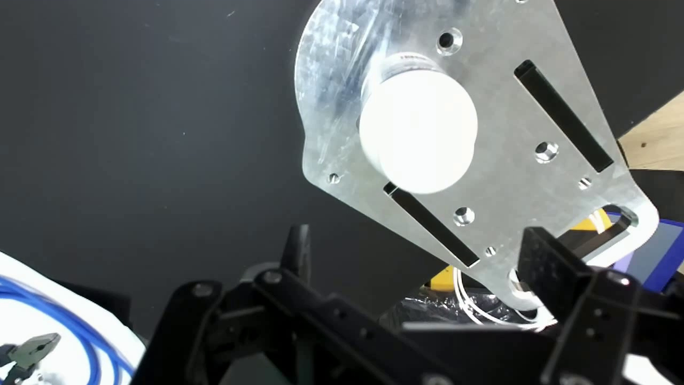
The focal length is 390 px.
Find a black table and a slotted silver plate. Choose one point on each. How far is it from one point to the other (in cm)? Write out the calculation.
Black table: pixel (161, 134), depth ≈ 29.2 cm
Slotted silver plate: pixel (502, 123), depth ≈ 25.7 cm
Offset in the image plane ≈ 24.0 cm
Depth offset = 29.2 - 25.7 = 3.5 cm
Straight-line distance = sqrt(offset in the image plane^2 + depth offset^2) = sqrt(24.0^2 + 3.5^2) = 24.3 cm
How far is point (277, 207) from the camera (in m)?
0.315
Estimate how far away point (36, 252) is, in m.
0.346
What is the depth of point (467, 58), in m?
0.241
